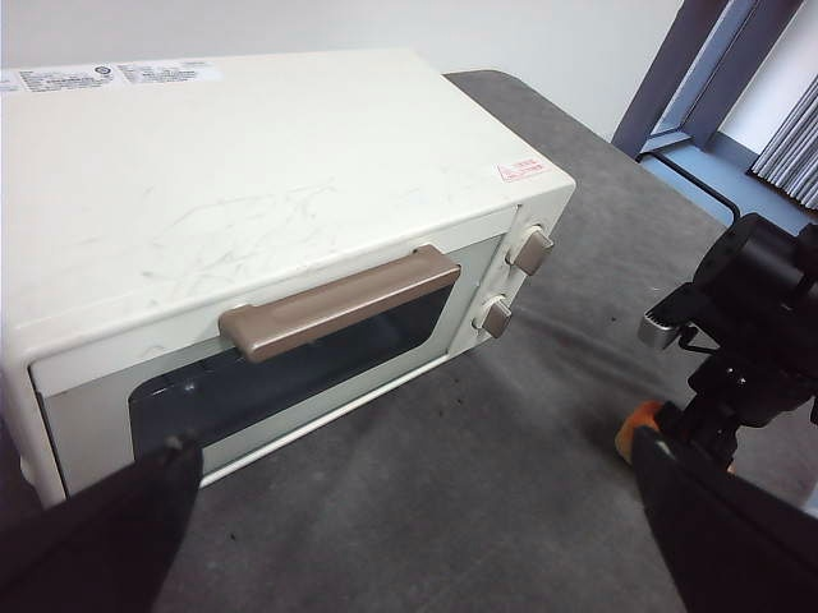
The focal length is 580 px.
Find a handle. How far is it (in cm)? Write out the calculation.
Pixel: (339, 303)
Opposite edges: (333, 282), (348, 326)
Size in the image = sqrt((348 - 333)**2 + (326 - 282)**2) = 46 px
Actual size ~ 2.5 cm
Distance = focal length * actual size / size in the image = 580 * 2.5 / 46 = 31.5 cm
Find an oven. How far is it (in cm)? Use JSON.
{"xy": [257, 192], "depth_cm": 31.4}
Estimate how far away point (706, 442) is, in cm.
44.0
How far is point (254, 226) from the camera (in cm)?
29.4
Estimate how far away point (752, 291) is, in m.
0.37
